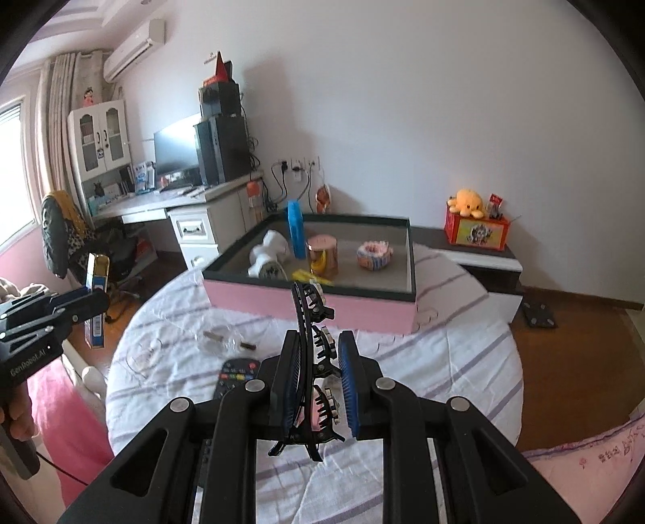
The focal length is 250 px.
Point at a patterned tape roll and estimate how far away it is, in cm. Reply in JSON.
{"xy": [374, 254], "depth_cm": 37.8}
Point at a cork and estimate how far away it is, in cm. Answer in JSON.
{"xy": [247, 346], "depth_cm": 26.2}
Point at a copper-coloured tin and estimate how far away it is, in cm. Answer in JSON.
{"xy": [322, 249], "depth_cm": 35.0}
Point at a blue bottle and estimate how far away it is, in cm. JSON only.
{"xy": [296, 230], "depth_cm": 40.2}
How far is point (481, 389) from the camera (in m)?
0.187
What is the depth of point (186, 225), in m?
1.108
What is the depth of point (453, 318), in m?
0.277
